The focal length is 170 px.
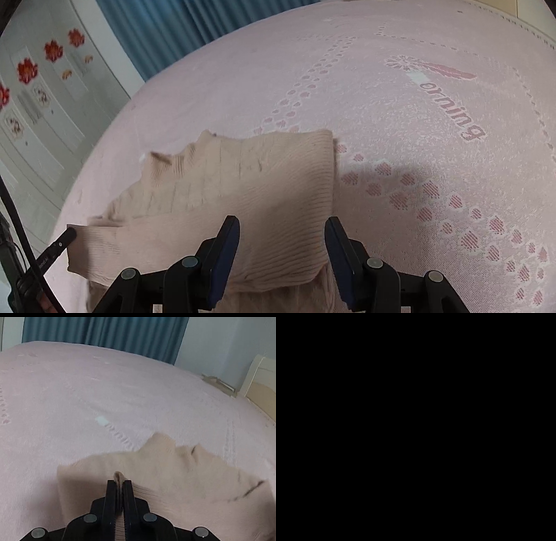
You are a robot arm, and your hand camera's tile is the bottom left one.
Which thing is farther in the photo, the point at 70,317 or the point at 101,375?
the point at 70,317

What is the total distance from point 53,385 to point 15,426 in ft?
0.71

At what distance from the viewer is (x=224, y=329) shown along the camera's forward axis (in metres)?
1.73

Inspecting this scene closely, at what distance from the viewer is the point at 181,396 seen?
0.67 meters

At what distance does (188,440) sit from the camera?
385 millimetres

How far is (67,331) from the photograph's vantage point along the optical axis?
153.2 centimetres

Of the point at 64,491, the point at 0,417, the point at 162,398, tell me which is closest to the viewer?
the point at 64,491

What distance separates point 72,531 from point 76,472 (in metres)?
0.13

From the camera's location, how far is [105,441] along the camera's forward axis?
11.55 inches

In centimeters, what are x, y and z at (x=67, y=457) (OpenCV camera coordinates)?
(-10.5, 4.2, 23.5)

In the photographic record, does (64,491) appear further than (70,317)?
No

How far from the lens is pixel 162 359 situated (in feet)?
6.23

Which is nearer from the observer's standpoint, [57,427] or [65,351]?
[57,427]

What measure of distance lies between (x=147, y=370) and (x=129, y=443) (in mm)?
659

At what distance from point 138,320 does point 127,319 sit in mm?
120

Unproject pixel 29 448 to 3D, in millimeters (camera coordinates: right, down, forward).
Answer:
(-167, 28, 221)

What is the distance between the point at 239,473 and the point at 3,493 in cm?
43.3

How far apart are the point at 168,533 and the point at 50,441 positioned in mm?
245

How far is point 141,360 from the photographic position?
1.10 m

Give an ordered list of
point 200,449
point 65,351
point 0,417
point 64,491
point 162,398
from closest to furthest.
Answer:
point 64,491
point 0,417
point 200,449
point 162,398
point 65,351

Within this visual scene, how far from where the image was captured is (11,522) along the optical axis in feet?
0.41

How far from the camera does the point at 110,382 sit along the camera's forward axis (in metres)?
0.55

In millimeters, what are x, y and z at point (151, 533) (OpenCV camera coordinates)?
(7, 47, 66)
